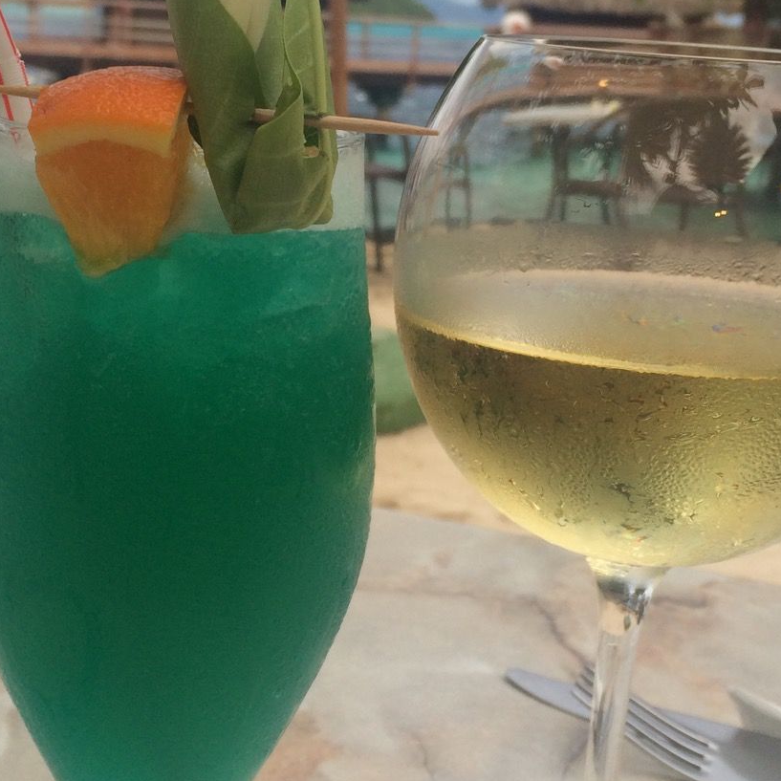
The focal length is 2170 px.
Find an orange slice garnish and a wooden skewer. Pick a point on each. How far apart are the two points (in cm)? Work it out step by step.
Orange slice garnish: at (113, 159), depth ≈ 37.9 cm
Wooden skewer: at (260, 114), depth ≈ 37.5 cm
Difference across the image ≈ 2.7 cm
Depth difference = 37.9 - 37.5 = 0.4 cm
Distance = √(difference across the image² + depth difference²) = √(2.7² + 0.4²) = 2.7 cm
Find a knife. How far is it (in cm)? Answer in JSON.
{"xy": [713, 764], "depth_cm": 51.6}
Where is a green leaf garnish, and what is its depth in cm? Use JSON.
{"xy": [248, 83], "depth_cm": 37.4}
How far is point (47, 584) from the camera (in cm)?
40.8
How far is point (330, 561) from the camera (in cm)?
42.1
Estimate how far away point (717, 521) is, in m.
0.421
